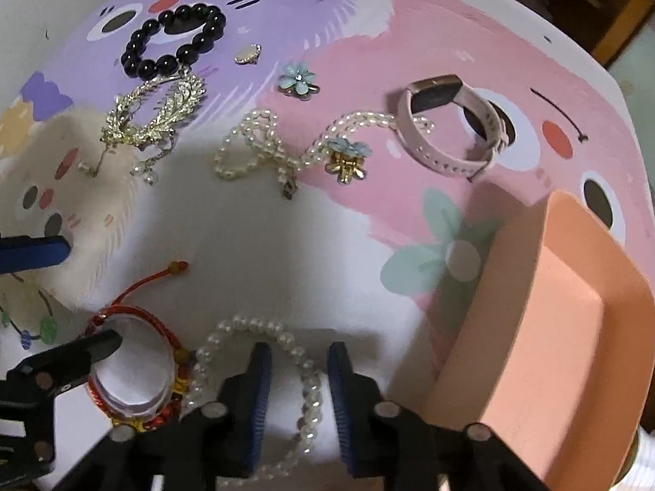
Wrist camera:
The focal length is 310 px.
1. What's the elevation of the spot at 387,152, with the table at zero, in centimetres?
~0.0 centimetres
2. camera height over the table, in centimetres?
~13.6 centimetres
